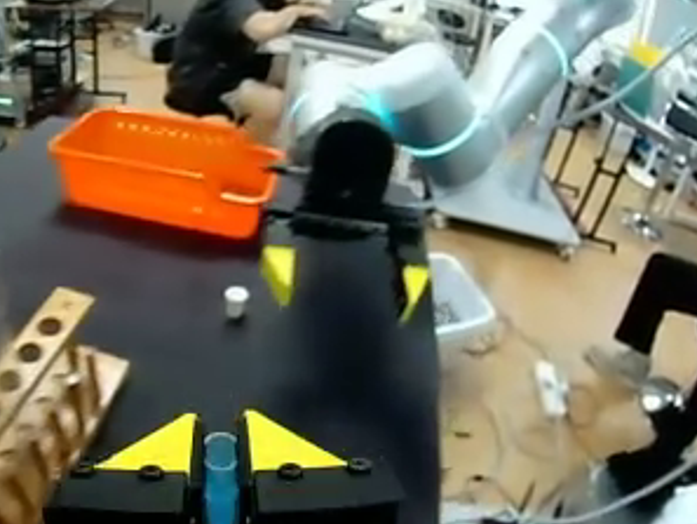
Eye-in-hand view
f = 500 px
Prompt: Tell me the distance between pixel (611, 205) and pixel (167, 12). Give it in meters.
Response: 3.66 m.

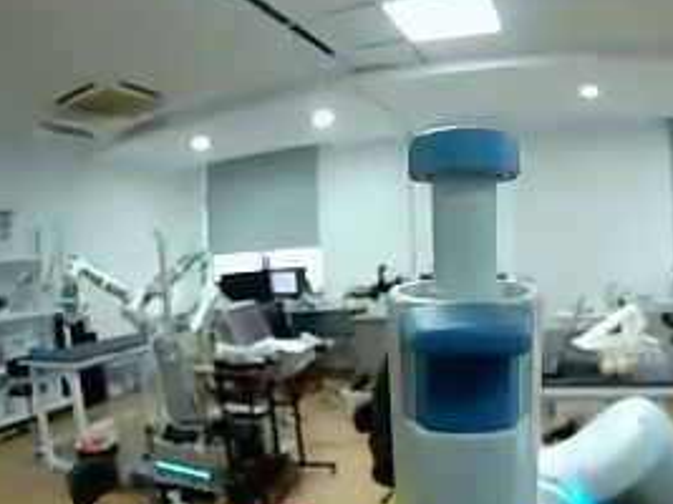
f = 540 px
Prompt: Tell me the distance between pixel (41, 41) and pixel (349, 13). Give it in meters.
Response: 1.89 m.

